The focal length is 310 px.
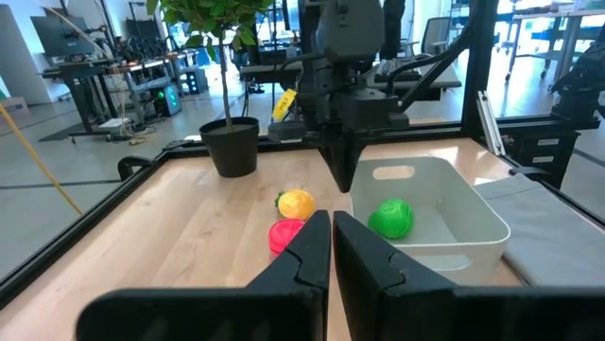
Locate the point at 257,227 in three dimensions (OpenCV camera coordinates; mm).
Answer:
(-70, 80, 453)

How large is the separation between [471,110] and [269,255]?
0.555m

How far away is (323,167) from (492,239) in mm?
364

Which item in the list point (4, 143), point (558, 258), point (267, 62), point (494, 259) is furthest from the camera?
point (4, 143)

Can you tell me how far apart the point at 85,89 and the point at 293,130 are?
463.1cm

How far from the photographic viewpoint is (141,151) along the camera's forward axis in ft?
11.098

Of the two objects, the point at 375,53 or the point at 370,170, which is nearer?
the point at 375,53

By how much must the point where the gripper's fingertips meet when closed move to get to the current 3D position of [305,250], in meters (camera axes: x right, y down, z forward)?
(-0.010, 0.000, -0.035)

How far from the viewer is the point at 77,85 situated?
12.245 ft

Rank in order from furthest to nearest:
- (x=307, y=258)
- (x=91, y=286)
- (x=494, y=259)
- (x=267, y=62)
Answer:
(x=267, y=62) > (x=91, y=286) > (x=494, y=259) > (x=307, y=258)

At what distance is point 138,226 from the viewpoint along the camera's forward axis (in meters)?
0.483

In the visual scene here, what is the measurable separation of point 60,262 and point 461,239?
532 mm

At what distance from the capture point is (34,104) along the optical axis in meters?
5.120

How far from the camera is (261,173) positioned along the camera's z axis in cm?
62.4

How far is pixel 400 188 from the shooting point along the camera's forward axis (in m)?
0.449

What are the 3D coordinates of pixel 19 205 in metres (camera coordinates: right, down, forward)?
(-2.364, 0.261, 2.508)

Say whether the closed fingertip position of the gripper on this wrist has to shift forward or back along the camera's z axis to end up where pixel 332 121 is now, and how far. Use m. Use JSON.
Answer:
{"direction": "forward", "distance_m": 0.262}

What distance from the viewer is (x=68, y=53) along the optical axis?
3574mm

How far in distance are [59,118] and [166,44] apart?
203.1cm

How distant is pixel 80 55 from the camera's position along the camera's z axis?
3.707 m

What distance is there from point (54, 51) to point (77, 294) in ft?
14.329

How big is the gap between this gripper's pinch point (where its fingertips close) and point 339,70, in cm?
28.1

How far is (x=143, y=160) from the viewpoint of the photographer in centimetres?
67.3

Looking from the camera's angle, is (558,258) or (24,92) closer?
(558,258)

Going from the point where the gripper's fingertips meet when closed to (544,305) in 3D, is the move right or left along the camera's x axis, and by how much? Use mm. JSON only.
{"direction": "right", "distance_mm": 18}

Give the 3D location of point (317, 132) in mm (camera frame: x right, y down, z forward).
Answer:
(15, -51, 381)
